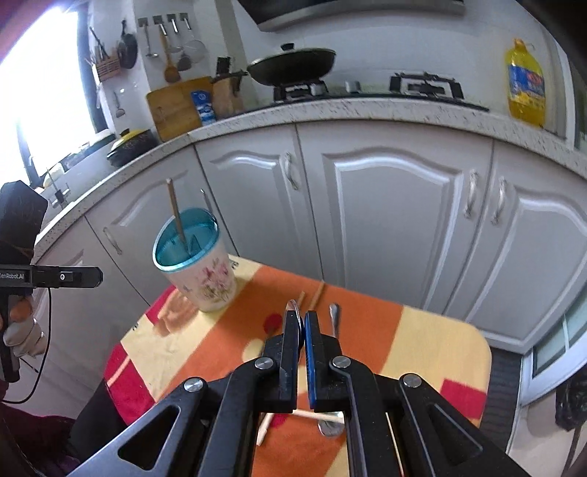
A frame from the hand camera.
Question: Tell me how far it is between the surface at column 333, row 192 and the surface at column 239, row 340.
(a) 0.421 m
(b) 0.230 m
Answer: a

Question: The surface at column 239, row 340 vs the surface at column 416, row 197: is the first one nearer the camera?
(a) Yes
(b) No
Answer: a

Question: please estimate depth for the surface at column 263, row 75
(a) 0.305 m
(b) 0.568 m
Answer: b

Question: The surface at column 372, row 349 vs the surface at column 115, row 206, which is nearer the lens?
(a) the surface at column 115, row 206
(b) the surface at column 372, row 349
Answer: b

Question: Could you tell me how far apart the surface at column 416, row 197 and the surface at column 115, row 206 really are?
(a) 0.386 m
(b) 0.178 m
(c) 0.836 m
(d) 0.082 m
Answer: c

